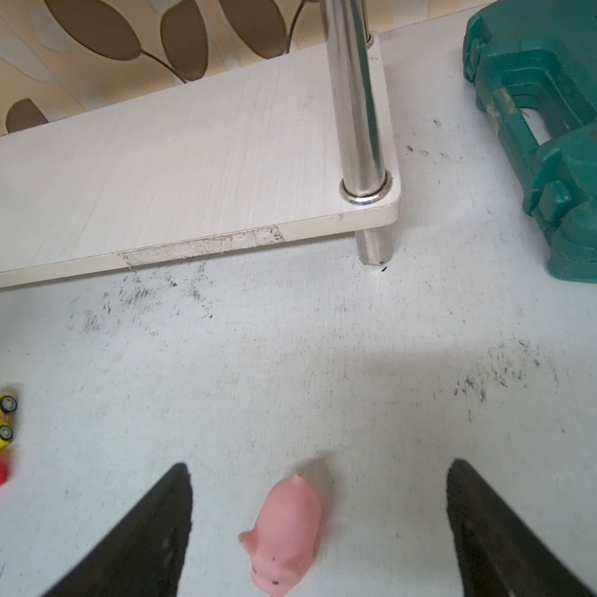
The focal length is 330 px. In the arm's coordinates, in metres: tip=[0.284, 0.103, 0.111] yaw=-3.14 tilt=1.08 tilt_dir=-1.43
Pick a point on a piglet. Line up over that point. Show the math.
Piglet: pixel (279, 542)
Going straight down, the gripper lands at: (364, 511)
Gap right in the picture: about -0.040 m
Gap up in the picture: about -0.014 m
Picture right, in the arm's axes = (cos(yaw), sin(yaw)) = (cos(-3.14), sin(-3.14)) = (-1.000, -0.002)
Picture up, in the arm's axes = (-sin(yaw), cos(yaw)) = (0.002, -1.000)
Move = gap right * picture right + gap up * picture up = -0.040 * (-1.000, -0.002) + (-0.014) * (0.002, -1.000) = (0.040, 0.014) m
New position = tip + move = (0.284, 0.103) + (0.040, 0.014) = (0.324, 0.117) m
Distance to move = sqrt(0.040^2 + 0.014^2) = 0.042 m
Already lined up (within 0.02 m)? 0.042 >= 0.02, so no
